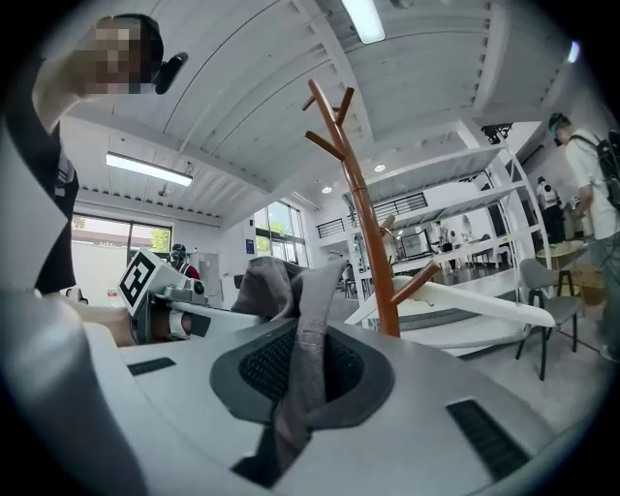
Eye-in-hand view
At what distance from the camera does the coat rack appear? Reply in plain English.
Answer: In camera coordinates, the coat rack has a depth of 0.24 metres.
